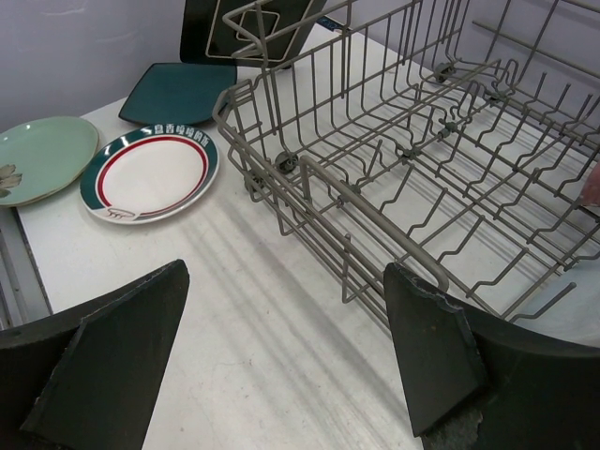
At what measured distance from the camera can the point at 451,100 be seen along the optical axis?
589 millimetres

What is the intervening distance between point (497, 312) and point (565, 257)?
3.95 inches

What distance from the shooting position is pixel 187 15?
523 mm

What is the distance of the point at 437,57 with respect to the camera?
64.9 cm

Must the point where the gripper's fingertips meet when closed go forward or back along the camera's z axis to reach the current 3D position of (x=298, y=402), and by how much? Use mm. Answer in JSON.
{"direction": "forward", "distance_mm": 206}

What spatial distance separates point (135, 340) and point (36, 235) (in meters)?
0.503

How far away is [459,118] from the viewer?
0.558m

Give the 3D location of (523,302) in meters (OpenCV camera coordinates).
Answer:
(0.240, 0.077, 0.390)

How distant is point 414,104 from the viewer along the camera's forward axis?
592mm

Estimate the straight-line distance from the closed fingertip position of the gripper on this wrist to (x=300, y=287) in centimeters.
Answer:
28.4

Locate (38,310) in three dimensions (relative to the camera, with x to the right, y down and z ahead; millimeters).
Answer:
(-312, 96, 433)

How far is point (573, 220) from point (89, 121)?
0.751m

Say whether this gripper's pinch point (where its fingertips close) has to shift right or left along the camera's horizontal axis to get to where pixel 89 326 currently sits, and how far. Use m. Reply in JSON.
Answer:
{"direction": "left", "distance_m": 0.040}

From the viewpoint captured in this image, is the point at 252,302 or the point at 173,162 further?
the point at 173,162

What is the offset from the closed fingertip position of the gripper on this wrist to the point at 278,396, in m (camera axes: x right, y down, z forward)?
(-0.015, 0.147, 0.211)

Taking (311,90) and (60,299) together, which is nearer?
(60,299)

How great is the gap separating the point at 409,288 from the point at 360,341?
288 mm

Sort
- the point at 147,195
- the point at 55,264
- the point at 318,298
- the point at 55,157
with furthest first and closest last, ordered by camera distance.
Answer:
the point at 55,157, the point at 147,195, the point at 55,264, the point at 318,298

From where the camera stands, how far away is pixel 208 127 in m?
0.601

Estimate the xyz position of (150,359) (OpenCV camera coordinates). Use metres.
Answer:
(-0.046, 0.040, 0.112)

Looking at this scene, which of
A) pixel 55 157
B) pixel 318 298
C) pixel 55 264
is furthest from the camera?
pixel 55 157

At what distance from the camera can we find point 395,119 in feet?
1.897

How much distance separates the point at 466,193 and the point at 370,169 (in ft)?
0.425

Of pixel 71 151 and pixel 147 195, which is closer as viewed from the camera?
pixel 147 195

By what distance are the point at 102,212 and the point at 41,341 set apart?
47.7cm

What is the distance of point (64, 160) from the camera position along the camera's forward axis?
573 millimetres

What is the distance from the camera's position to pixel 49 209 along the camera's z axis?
1.716 ft
